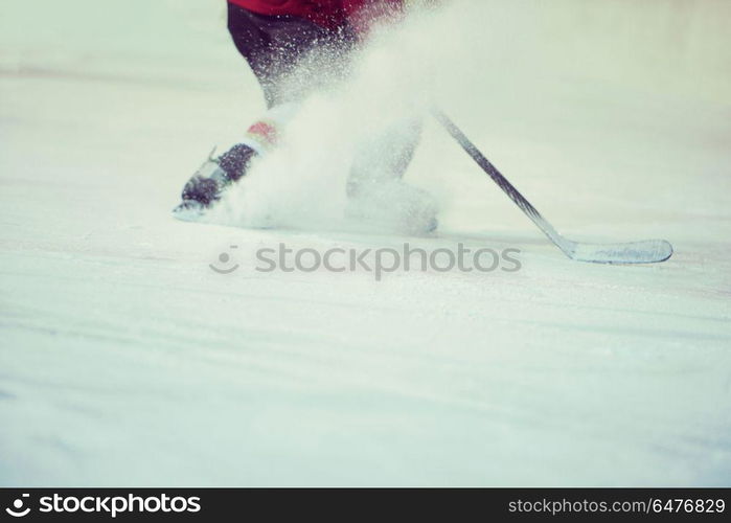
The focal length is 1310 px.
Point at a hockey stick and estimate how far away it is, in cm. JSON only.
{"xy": [553, 235], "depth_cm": 381.6}
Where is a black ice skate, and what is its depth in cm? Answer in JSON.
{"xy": [212, 181], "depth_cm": 384.0}
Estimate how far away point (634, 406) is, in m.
2.660
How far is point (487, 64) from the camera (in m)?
4.346
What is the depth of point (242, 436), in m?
2.463
